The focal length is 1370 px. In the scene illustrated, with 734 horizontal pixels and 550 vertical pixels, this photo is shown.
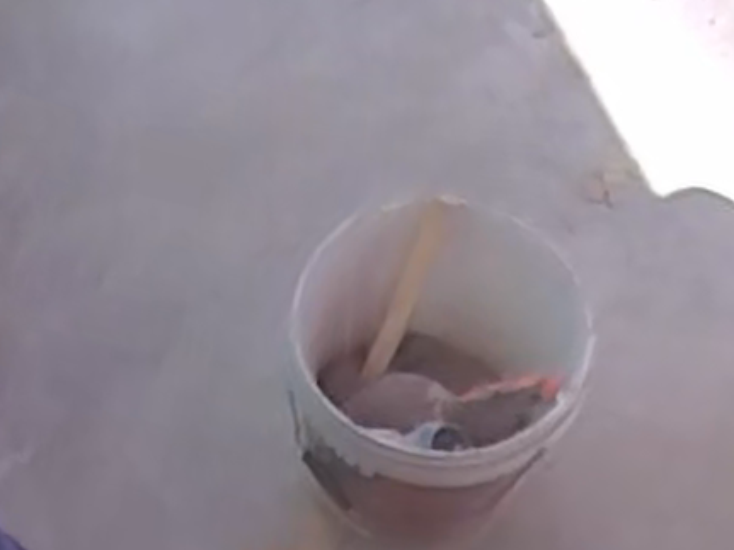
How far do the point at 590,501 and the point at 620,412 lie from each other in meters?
0.129

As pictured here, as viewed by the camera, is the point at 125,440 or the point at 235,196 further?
the point at 235,196

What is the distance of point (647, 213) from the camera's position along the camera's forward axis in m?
1.811

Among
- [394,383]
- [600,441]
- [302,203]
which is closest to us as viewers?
[394,383]

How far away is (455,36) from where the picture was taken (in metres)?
1.983

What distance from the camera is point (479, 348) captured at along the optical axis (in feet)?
5.252

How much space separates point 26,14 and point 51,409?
67.8cm

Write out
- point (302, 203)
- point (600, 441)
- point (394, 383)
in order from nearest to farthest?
point (394, 383), point (600, 441), point (302, 203)

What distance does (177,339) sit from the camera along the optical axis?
164.6 centimetres

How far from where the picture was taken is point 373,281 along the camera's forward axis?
1.525 meters

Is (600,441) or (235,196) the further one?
(235,196)

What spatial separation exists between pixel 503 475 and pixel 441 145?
698 mm

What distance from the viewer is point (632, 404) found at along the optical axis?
1667 mm

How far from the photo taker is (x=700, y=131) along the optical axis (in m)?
1.884

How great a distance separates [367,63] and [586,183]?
0.369m

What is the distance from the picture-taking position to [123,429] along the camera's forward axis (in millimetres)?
1571

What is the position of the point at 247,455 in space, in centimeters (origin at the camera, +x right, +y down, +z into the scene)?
(-13.6, 20.7, 155.5)

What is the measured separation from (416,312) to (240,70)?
0.583 meters

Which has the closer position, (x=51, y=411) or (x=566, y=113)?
(x=51, y=411)

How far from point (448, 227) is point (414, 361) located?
24.4cm

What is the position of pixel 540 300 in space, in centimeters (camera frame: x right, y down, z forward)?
(18.9, 2.8, 149.9)

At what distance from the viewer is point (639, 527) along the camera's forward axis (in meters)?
1.577

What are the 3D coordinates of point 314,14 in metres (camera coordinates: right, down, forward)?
(-0.079, -0.388, 2.035)
